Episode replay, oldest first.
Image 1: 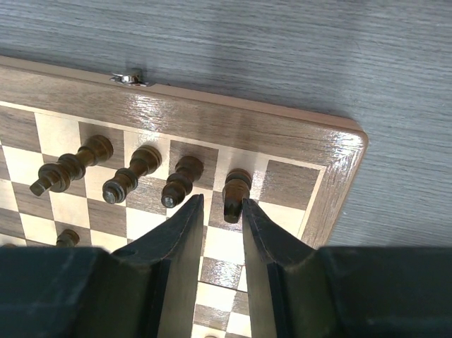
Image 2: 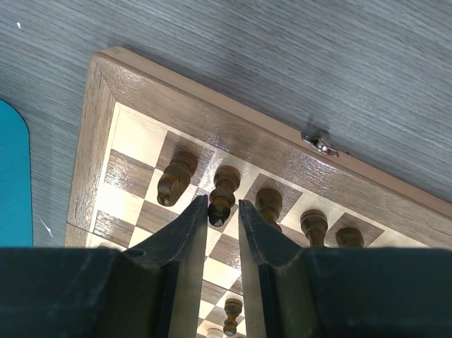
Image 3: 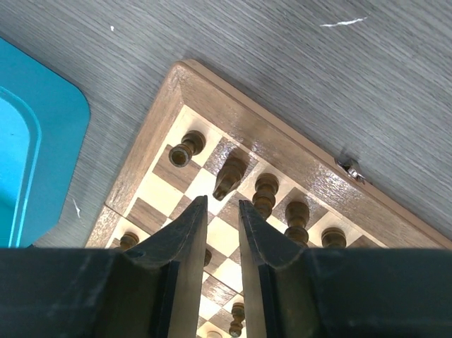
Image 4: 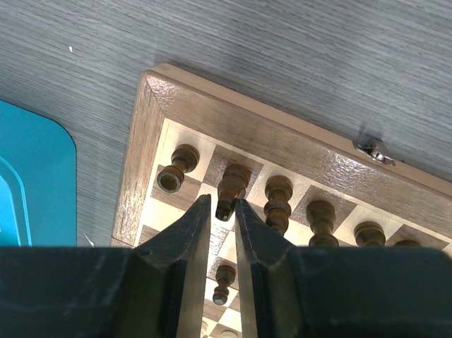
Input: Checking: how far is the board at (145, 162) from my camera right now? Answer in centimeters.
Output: 18.1
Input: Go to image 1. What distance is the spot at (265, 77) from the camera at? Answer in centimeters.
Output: 16.8
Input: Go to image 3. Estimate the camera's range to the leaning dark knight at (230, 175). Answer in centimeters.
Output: 17.3
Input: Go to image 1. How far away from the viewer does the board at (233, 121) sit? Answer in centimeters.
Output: 15.8
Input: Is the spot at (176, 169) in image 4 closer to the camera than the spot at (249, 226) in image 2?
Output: no
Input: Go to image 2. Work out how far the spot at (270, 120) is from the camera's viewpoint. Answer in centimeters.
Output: 17.1
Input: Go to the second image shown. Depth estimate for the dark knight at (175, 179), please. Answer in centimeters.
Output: 14.7
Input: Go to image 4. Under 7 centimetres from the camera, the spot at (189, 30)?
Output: no
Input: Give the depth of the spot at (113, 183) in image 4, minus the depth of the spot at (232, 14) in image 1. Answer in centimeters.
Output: 7.6
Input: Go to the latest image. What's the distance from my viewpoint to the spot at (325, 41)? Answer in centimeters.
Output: 14.7
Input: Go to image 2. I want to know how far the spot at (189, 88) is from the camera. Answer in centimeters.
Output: 15.7
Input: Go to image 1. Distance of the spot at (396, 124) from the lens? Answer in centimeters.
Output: 16.8
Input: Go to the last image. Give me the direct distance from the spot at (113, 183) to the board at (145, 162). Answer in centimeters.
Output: 6.7
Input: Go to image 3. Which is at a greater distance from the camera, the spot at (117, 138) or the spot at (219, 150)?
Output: spot at (117, 138)
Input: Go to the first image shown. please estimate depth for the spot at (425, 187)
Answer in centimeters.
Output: 18.3
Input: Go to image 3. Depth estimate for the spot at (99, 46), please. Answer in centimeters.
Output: 20.9
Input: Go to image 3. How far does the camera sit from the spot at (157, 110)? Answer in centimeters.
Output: 19.4
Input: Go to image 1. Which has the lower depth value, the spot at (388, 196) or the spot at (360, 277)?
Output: spot at (360, 277)
